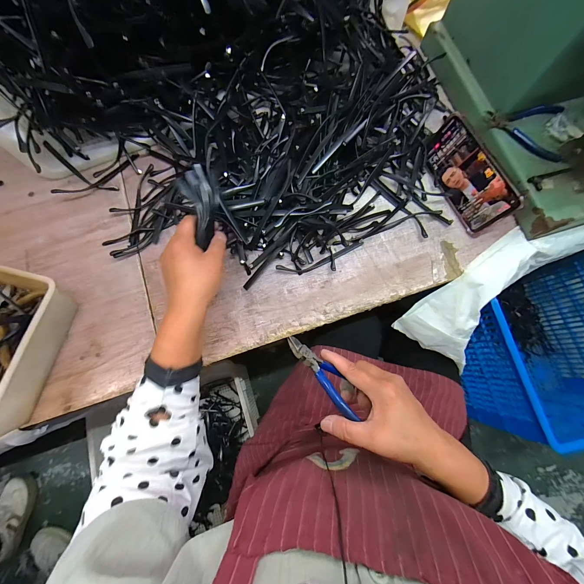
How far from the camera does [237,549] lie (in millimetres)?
190

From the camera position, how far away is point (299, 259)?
394 mm

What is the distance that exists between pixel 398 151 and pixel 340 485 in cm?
46.6

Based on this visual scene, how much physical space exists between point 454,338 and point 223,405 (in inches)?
34.03

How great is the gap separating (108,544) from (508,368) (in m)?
0.91

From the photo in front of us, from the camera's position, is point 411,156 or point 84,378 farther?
point 411,156

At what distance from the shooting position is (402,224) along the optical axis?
42.2 centimetres

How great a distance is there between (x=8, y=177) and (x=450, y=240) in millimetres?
722

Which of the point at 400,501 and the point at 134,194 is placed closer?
the point at 400,501

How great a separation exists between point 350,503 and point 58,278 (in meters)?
0.47

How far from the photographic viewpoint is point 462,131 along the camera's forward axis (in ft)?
1.24

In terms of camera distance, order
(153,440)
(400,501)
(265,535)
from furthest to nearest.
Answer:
1. (153,440)
2. (400,501)
3. (265,535)

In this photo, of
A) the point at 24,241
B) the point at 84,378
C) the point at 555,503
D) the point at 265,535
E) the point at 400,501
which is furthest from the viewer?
the point at 555,503

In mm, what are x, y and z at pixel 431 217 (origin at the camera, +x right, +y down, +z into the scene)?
(221, -118, 421)

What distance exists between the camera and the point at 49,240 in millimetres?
415

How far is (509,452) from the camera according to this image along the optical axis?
101.4 cm

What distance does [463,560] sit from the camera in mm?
179

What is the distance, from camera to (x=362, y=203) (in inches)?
16.64

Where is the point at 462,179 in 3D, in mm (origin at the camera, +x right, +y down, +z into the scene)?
(255, -169, 399)

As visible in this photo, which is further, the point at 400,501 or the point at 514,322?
the point at 514,322

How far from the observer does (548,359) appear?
1.09 metres

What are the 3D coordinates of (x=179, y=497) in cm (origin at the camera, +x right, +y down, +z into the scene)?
(-10.9, 20.1, 26.0)

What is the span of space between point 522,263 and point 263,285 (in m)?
0.39
